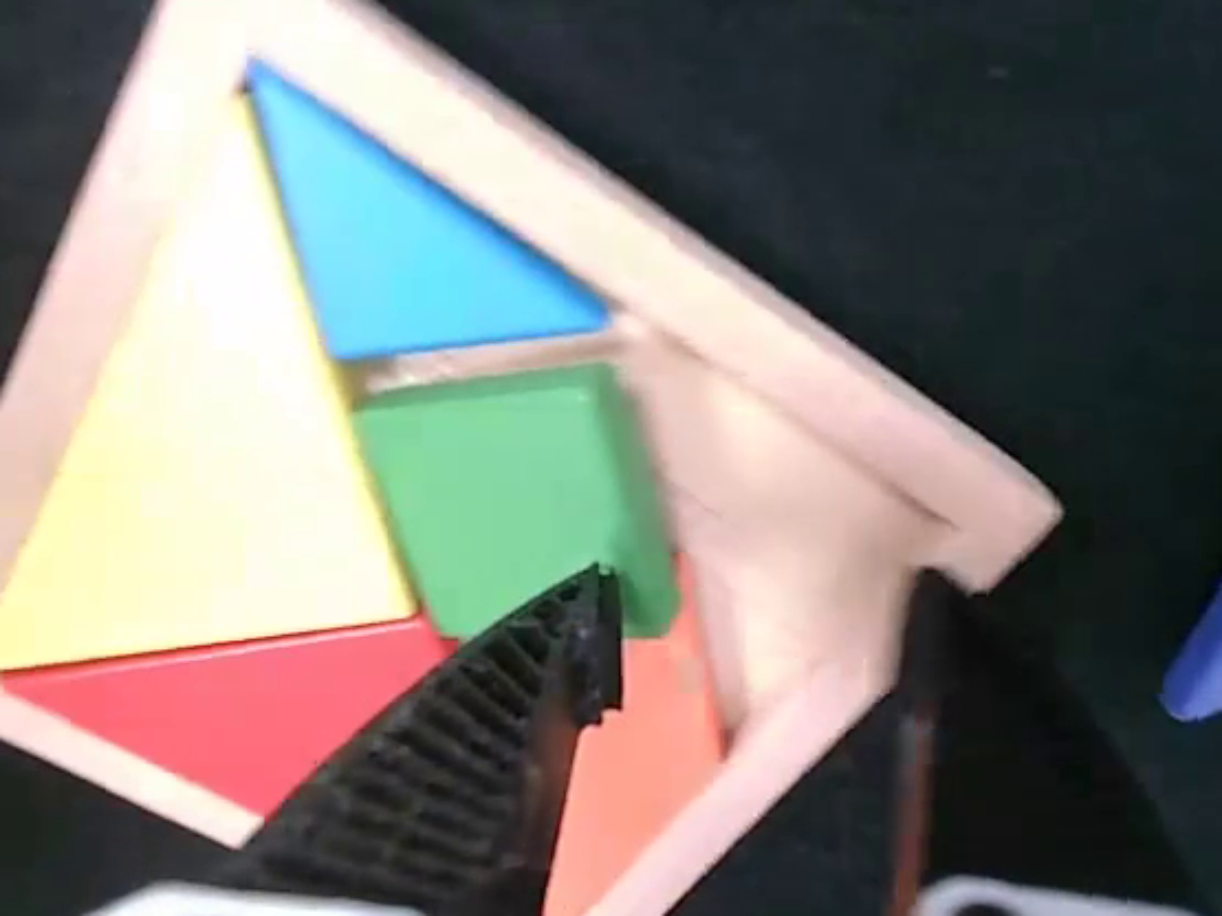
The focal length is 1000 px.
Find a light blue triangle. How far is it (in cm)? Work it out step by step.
Position in the image: (406, 243)
Endpoints: (324, 342), (436, 181)
Span in the image = sqrt((436 - 324)^2 + (342 - 181)^2) = 196 px
True span ≈ 2.6 cm
Depth = focal length * true span / span in the image = 1000 * 2.6 / 196 = 13.3 cm
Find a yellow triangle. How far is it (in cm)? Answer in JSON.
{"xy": [199, 483], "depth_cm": 13.9}
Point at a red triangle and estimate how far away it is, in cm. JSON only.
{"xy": [241, 703], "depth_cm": 15.6}
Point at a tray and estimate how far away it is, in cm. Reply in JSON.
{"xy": [881, 430], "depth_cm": 13.4}
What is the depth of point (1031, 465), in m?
0.14
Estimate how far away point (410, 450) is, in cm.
13.3
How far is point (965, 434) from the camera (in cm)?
13.5
